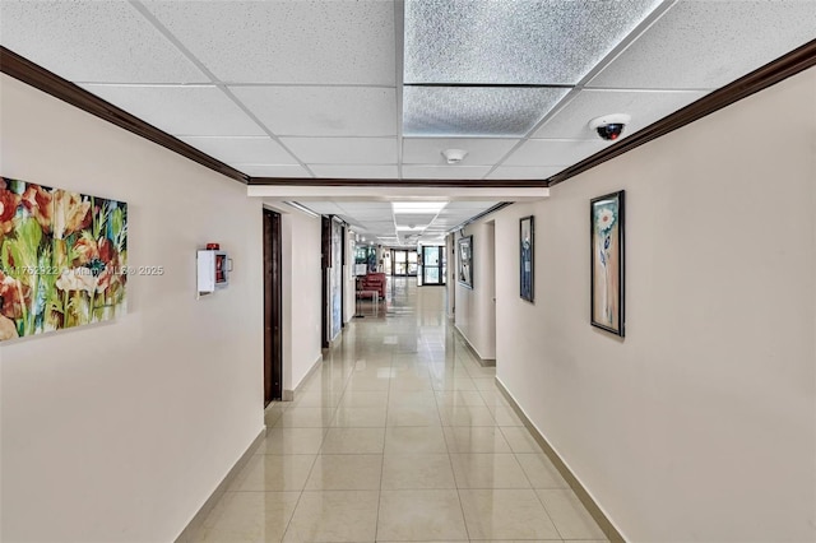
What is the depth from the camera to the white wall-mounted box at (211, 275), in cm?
261.3
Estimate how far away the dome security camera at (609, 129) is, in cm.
200.6
